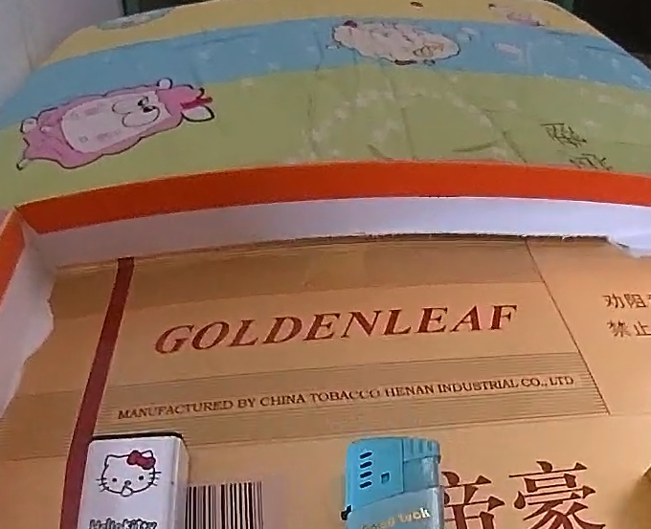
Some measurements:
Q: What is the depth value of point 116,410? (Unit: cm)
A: 15.9 centimeters
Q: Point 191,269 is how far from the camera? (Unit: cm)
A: 20.6 centimeters
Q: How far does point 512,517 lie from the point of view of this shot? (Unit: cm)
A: 12.8 centimeters
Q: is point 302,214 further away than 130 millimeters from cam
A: Yes
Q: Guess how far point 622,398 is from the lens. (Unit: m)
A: 0.156 meters
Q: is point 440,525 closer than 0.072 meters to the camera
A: No
